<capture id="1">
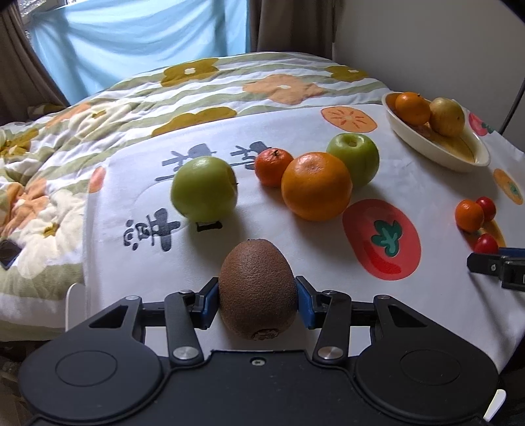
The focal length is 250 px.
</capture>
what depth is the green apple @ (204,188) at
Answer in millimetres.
About 175 mm.
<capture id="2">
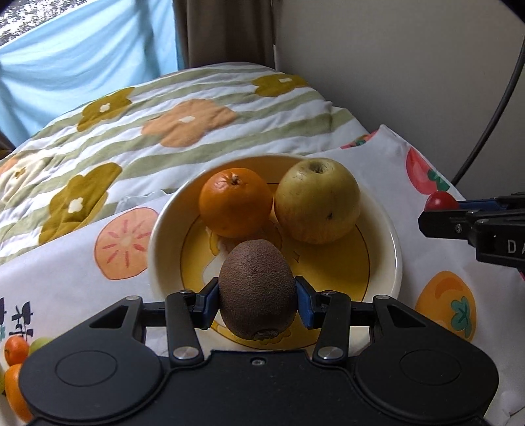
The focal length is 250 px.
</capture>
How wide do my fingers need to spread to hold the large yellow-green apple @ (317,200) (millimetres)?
About 69 mm.
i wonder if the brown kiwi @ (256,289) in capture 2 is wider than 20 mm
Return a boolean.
True
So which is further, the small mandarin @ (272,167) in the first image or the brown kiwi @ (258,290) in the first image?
The small mandarin.
